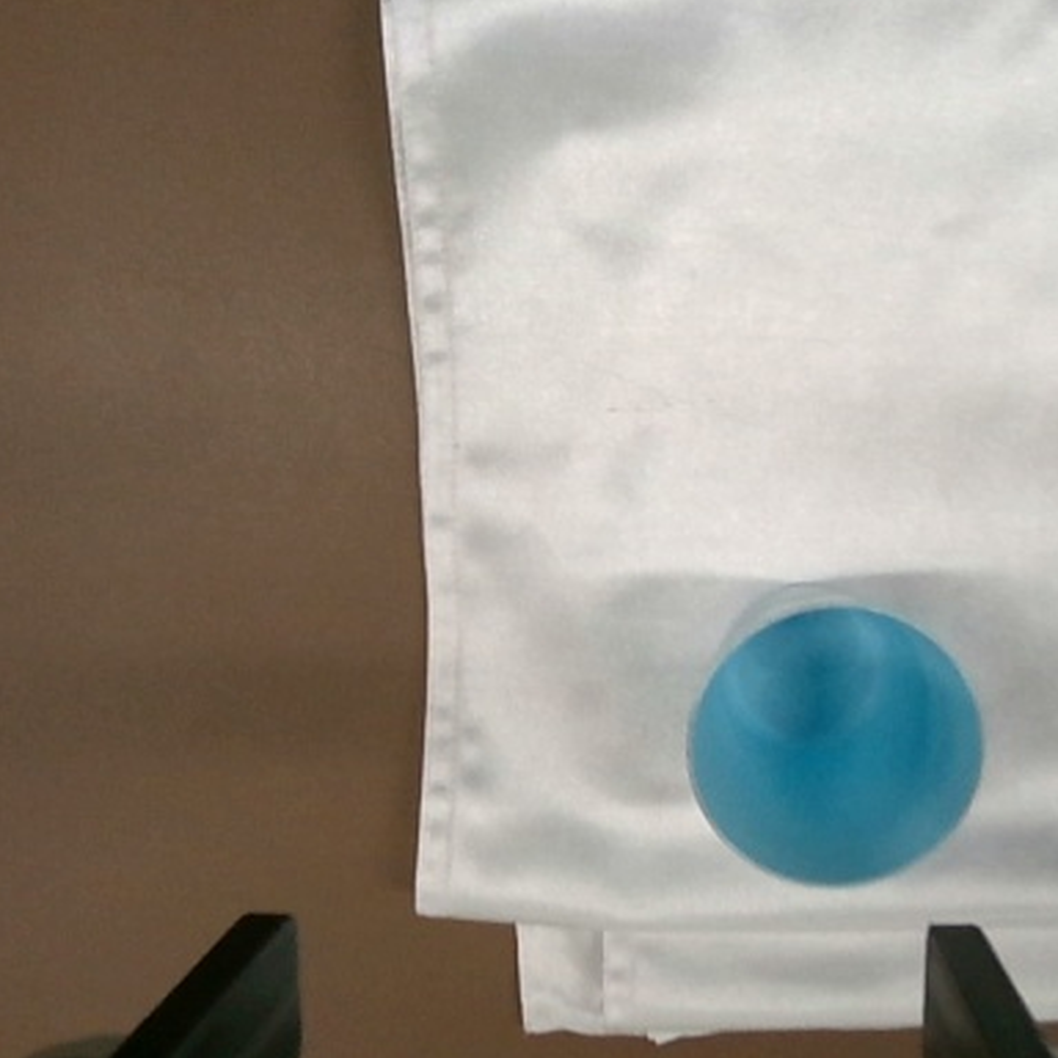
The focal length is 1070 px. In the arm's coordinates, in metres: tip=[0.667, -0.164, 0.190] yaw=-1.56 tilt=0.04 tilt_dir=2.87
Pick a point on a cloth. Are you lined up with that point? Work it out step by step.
Cloth: pixel (1048, 279)
Spot straight below the gripper: (656, 685)
Gap right in the image: about 0.124 m
Gap up in the image: about 0.128 m
Image right, in the arm's axes = (cos(yaw), sin(yaw)) = (cos(-1.56), sin(-1.56)) = (0.011, -1.000)
Image up, in the arm's axes = (-sin(yaw), cos(yaw)) = (1.000, 0.011)
Move = gap right * image right + gap up * image up = 0.124 * (0.011, -1.000) + 0.128 * (1.000, 0.011) = (0.129, -0.123) m
New position = tip + move = (0.667, -0.164) + (0.129, -0.123) = (0.796, -0.287) m
Distance to move = sqrt(0.129^2 + (-0.123)^2) = 0.178 m
Lined up (within 0.02 m)? 0.178 >= 0.02, so no
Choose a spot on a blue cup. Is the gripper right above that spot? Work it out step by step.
Blue cup: pixel (833, 728)
Spot straight below the gripper: (656, 685)
Gap right in the image: about 0.057 m
Gap up in the image: about -0.014 m
Image right, in the arm's axes = (cos(yaw), sin(yaw)) = (cos(-1.56), sin(-1.56)) = (0.011, -1.000)
Image up, in the arm's axes = (-sin(yaw), cos(yaw)) = (1.000, 0.011)
Move = gap right * image right + gap up * image up = 0.057 * (0.011, -1.000) + (-0.014) * (1.000, 0.011) = (-0.013, -0.057) m
New position = tip + move = (0.667, -0.164) + (-0.013, -0.057) = (0.654, -0.221) m
Distance to move = sqrt((-0.013)^2 + (-0.057)^2) = 0.058 m
Lined up (within 0.02 m)? 0.058 >= 0.02, so no
